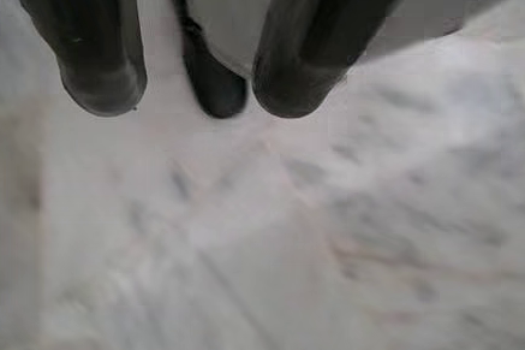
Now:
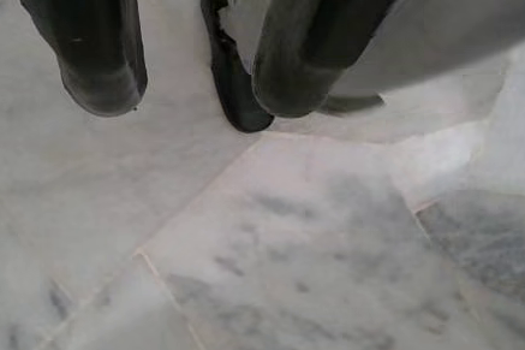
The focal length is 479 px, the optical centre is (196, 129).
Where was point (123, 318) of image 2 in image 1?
[242, 201]
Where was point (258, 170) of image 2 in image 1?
[380, 63]
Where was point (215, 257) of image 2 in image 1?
[335, 146]
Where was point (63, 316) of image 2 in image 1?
[185, 196]
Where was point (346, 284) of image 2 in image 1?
[460, 178]
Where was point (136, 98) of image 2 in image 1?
on the gripper
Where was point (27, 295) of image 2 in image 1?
[150, 175]
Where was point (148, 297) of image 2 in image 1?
[267, 182]
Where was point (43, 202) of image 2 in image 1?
[169, 86]
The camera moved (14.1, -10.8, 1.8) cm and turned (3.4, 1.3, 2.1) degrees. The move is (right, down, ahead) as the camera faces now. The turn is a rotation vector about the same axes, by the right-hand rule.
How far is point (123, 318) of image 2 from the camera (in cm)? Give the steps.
In image 1: (242, 201)
Lens distortion: small
With the camera's turn undone = (242, 201) rotated by (-3.4, -1.3, -2.1) degrees = (235, 229)
Shift in x = 235 - 123 = 112 px
Pixels from centre = 235 - 196 = 39 px
Depth = (focal length * move right - pixels from centre * move ahead) / shift = (479 * 14.1 - 39 * 1.8) / 112 = (6753.9 - 70.2) / 112 = 6683.7 / 112 = 59.7 cm
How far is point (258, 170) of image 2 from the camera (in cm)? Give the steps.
In image 1: (380, 63)
Lens distortion: small
With the camera's turn undone = (380, 63) rotated by (-3.4, -1.3, -2.1) degrees = (364, 86)
Shift in x = 364 - 258 = 106 px
Pixels from centre = 364 - 196 = 168 px
Depth = (focal length * move right - pixels from centre * move ahead) / shift = (479 * 14.1 - 168 * 1.8) / 106 = (6753.9 - 302.4) / 106 = 6451.5 / 106 = 60.9 cm
